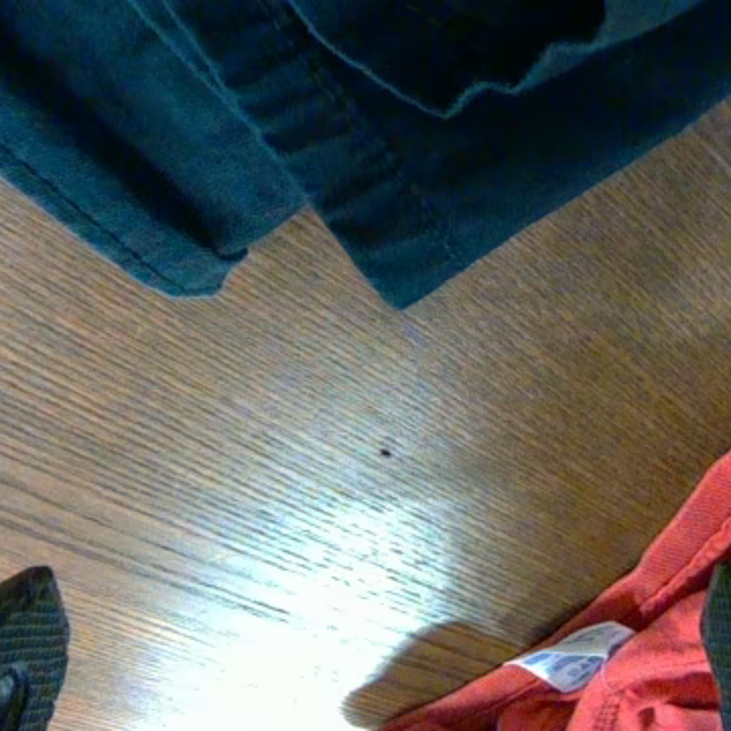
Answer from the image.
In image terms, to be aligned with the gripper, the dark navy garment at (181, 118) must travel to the right.
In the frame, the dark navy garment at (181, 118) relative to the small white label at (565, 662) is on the left.
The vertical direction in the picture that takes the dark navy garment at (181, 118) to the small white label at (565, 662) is down.
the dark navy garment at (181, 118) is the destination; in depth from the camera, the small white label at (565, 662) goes closer
